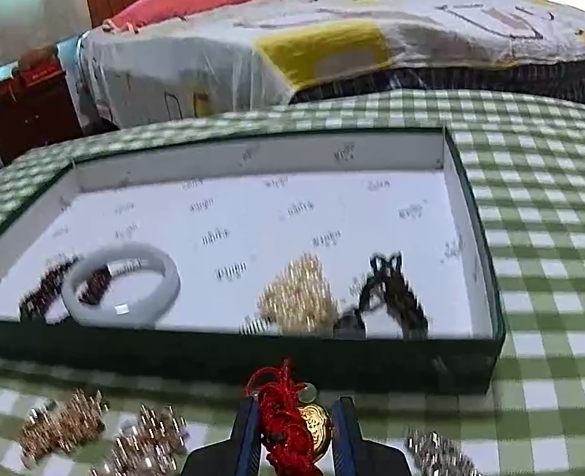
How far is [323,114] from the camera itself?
1.684 feet

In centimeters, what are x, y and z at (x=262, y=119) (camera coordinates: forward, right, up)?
(52.1, -3.6, 14.1)

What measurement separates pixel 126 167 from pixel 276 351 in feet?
0.91

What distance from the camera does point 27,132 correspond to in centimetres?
189.6

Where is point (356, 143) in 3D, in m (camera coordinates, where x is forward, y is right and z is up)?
(0.330, 0.047, 0.071)

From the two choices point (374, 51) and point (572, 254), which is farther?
point (374, 51)

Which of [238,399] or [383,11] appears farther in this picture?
[383,11]

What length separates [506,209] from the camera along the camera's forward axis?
0.904 ft

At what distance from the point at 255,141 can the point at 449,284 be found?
0.19 meters

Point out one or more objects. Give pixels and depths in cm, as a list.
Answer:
- round gold pendant (314, 423): 11.7 cm

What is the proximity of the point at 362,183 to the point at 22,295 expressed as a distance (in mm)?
254

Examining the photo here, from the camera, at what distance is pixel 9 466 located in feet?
0.52

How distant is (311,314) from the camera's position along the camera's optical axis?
0.19 meters

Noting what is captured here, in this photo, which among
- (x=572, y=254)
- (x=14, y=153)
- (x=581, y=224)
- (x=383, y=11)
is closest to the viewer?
(x=572, y=254)

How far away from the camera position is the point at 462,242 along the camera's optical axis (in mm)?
237

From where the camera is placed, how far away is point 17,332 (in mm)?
198

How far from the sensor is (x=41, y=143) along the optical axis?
1962 mm

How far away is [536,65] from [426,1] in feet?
1.26
